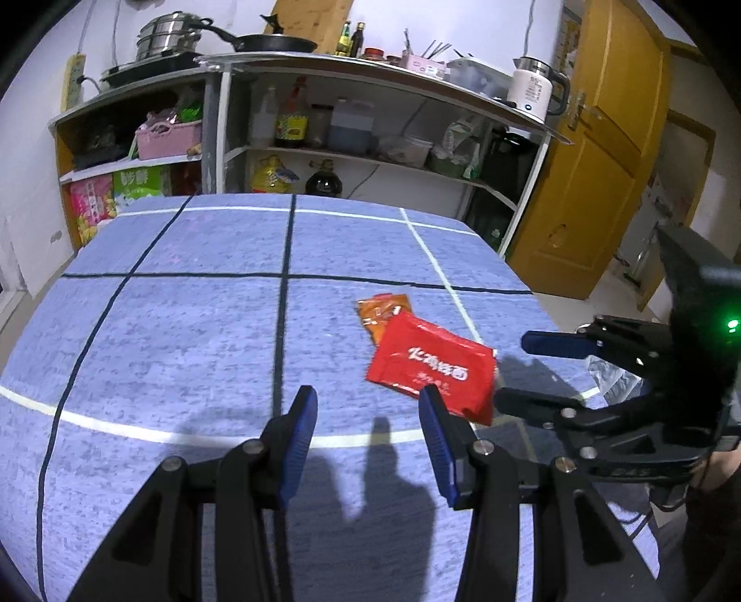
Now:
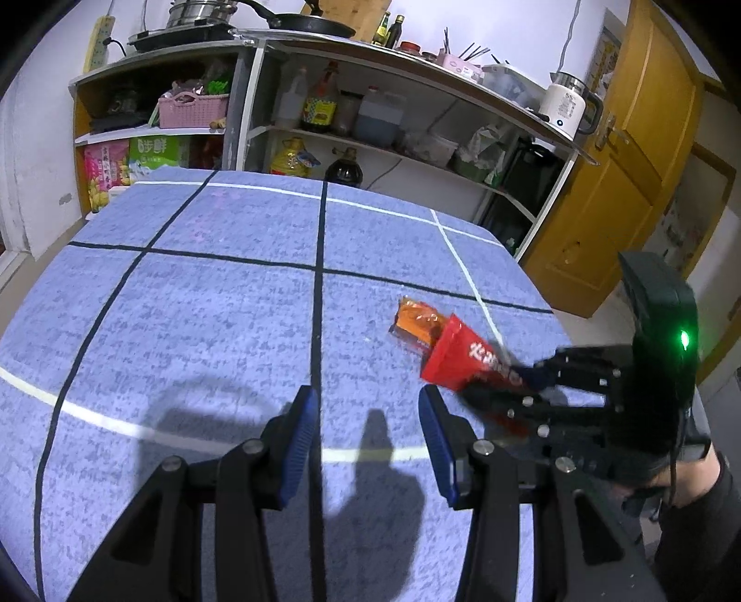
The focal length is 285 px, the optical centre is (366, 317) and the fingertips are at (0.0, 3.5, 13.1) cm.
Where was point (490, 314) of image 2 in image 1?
[460, 300]
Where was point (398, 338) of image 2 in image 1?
[360, 331]
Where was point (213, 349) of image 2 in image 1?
[187, 354]
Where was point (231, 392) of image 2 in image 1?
[202, 390]
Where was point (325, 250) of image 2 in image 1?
[291, 258]
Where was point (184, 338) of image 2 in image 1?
[162, 348]
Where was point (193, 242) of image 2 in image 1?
[170, 264]
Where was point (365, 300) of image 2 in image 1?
[328, 299]
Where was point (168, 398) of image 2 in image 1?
[148, 400]
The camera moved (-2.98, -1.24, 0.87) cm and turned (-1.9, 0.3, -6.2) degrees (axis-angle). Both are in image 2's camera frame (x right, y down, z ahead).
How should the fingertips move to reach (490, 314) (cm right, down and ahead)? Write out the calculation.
Same point in image 1: (460, 300)
Lens distortion: too large to triangulate
Estimated depth ≈ 26.6 cm
Right of the camera ≈ 12.4 cm
Down from the camera ≈ -0.3 cm
From the fingertips = (right, down, depth) − fingertips = (12.4, -0.3, 26.6) − (0.0, 3.5, 13.1) = (12.4, -3.8, 13.5) cm
Would the fingertips close on that exact spot? no
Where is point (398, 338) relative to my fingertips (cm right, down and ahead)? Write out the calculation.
Same point in image 1: (360, 331)
Lens distortion: small
With the camera's turn undone = (360, 331) rotated by (1.9, -0.3, 6.2) degrees = (358, 321)
Parallax in x = 358 − 398 = -40 px
Pixels from centre = 358 − 366 = -8 px
Depth = (focal length × move right − pixels from centre × move ahead) / parallax = (285 × (-2.98) − (-8) × 0.87) / (-40) = (-849.3 − (-6.96)) / (-40) = -842.34 / (-40) = 21.1 cm
Right of the camera = (x − centre x) × depth / focal length = (398 − 366) × 21.1 / 285 = 2.4 cm
Down from the camera = (y − centre y) × depth / focal length = (338 − 317) × 21.1 / 285 = 1.6 cm
From the fingertips = (right, down, depth) − fingertips = (2.4, 1.6, 21.1) − (0.0, 3.5, 13.1) = (2.4, -1.9, 8.0) cm
Would the fingertips close on that exact spot? no
